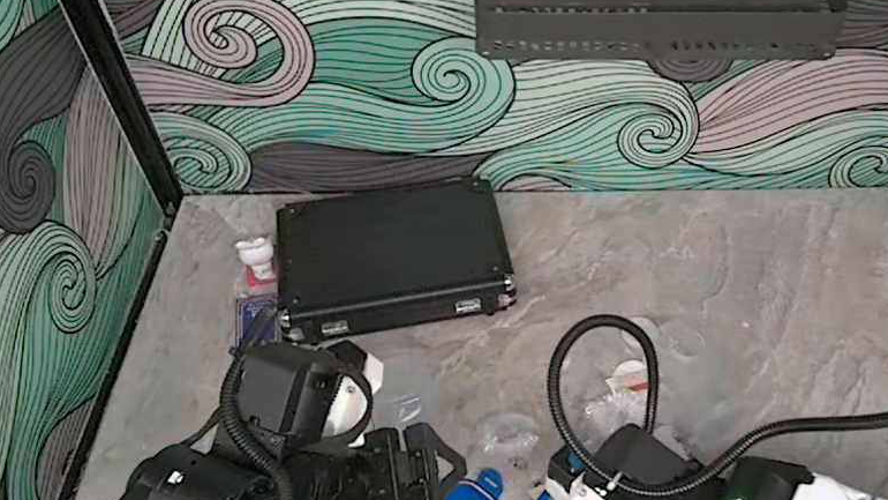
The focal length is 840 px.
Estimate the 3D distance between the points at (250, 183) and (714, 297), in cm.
70.3
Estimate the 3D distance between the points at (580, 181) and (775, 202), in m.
0.290
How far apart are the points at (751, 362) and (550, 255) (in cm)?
30.5
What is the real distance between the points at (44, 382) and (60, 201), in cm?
21.5
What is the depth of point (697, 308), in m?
1.107
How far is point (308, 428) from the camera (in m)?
0.584
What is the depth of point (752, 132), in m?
1.203
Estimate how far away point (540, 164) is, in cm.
122.7
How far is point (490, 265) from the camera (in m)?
1.070
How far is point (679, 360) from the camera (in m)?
1.052
